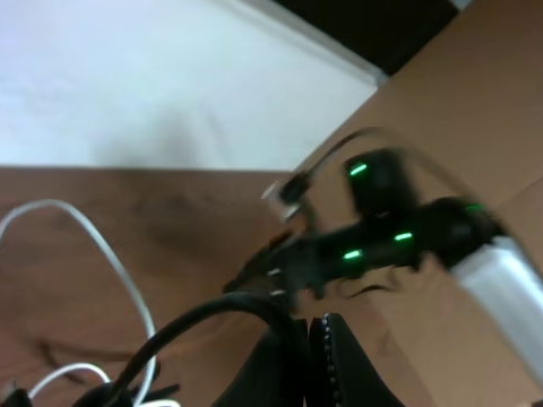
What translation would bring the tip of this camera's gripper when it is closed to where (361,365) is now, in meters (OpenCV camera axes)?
(0.008, -0.004, -0.030)

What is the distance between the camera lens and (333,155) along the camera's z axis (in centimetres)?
103.2

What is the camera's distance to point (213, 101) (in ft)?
2.203

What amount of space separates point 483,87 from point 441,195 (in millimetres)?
261

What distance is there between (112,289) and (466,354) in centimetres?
81.1

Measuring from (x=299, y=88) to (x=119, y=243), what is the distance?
45.7 cm

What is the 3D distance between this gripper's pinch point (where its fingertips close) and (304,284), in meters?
0.284

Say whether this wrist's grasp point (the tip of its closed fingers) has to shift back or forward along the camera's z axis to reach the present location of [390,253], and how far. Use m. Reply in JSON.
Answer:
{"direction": "forward", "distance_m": 0.279}

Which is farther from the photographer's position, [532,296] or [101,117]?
[101,117]

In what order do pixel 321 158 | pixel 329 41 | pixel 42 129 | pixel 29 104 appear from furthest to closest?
pixel 321 158, pixel 329 41, pixel 42 129, pixel 29 104

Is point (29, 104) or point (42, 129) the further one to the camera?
point (42, 129)

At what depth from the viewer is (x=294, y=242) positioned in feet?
1.264

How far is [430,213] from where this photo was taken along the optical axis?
13.56 inches

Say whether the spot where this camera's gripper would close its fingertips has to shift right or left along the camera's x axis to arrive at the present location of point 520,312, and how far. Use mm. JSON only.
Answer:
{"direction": "right", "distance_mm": 214}

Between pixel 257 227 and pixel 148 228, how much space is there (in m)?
0.270

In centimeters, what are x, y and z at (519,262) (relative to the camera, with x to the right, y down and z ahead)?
(22.5, 5.4, 31.1)

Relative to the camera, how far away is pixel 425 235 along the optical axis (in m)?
0.339

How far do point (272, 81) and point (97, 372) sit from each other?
1.780 feet

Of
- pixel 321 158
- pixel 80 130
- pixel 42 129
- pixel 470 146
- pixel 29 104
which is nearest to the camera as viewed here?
pixel 29 104

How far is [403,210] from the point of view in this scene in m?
0.372

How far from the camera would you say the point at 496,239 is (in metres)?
0.323

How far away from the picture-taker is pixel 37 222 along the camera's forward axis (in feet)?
1.798

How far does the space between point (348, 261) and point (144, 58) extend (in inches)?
15.32

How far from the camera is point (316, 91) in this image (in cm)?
80.6

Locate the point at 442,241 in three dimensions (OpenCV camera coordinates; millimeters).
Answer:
(160, 35, 329)

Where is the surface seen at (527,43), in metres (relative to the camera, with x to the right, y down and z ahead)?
(0.540, -0.339, 0.719)

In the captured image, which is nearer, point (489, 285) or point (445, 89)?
point (489, 285)
